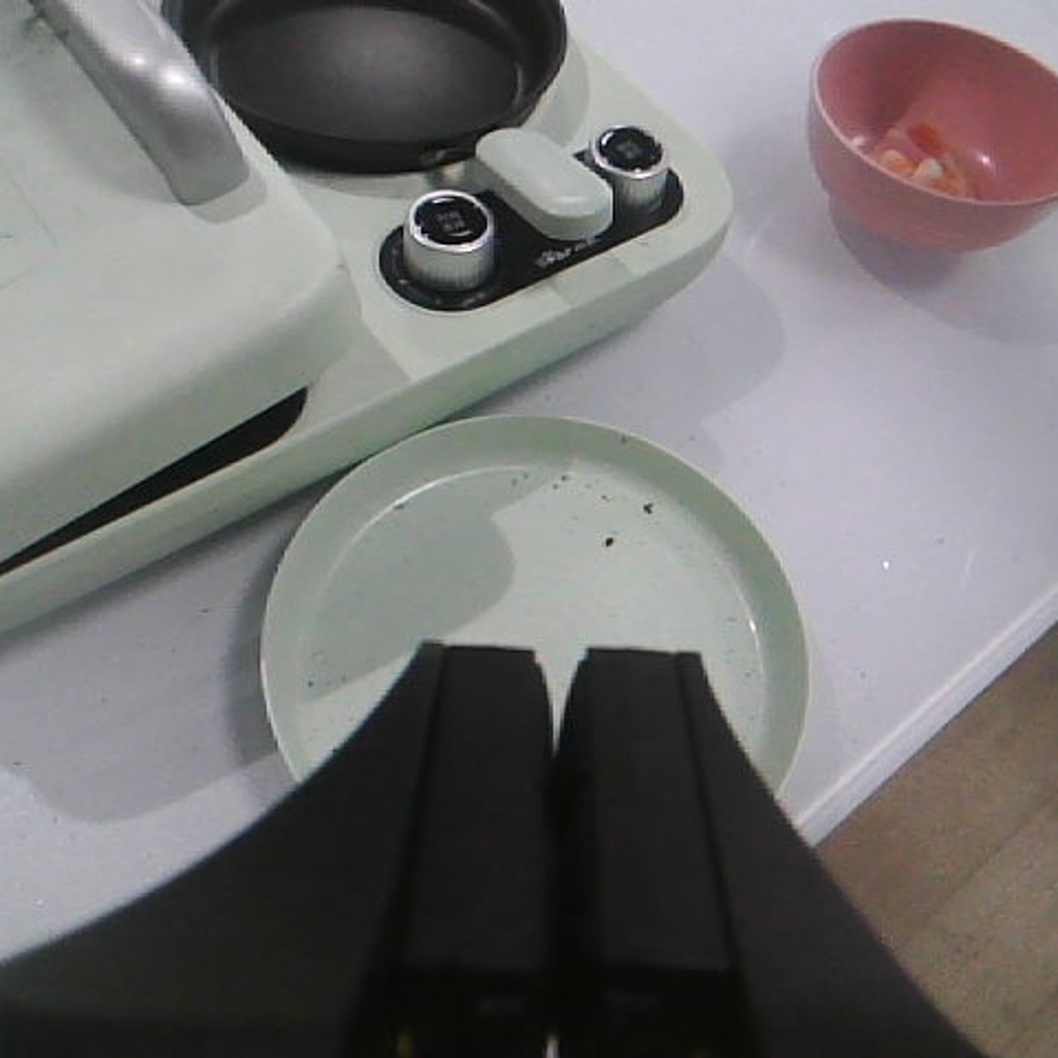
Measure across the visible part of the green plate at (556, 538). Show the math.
Physical size ≈ 18.4 cm
Opposite edges: (270, 594), (795, 604)
Size in the image = √((795 − 270)² + (604 − 594)²) = 525 px
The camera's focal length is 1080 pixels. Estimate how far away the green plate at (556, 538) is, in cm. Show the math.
Depth = focal length × physical size ÷ size in the image = 1080 × 18.4 ÷ 525 = 37.9 cm
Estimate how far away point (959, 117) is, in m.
0.553
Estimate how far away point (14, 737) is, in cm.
34.8
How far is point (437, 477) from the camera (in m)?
0.413
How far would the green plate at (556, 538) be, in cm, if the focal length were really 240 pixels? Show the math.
Depth = focal length × physical size ÷ size in the image = 240 × 18.4 ÷ 525 = 8.4 cm
